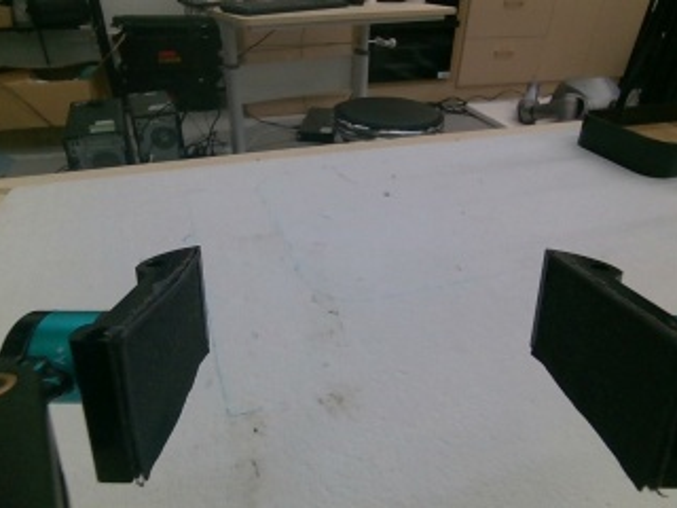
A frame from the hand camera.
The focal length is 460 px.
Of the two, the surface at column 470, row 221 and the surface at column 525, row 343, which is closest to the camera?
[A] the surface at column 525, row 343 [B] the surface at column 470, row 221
[A]
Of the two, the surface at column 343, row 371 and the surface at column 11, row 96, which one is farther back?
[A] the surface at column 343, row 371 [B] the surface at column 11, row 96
[B]
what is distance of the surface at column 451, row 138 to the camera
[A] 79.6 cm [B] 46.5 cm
[B]
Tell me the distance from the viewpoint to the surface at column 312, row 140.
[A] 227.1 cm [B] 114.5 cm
[A]
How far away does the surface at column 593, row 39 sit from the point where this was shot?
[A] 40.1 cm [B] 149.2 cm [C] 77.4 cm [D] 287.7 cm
[D]
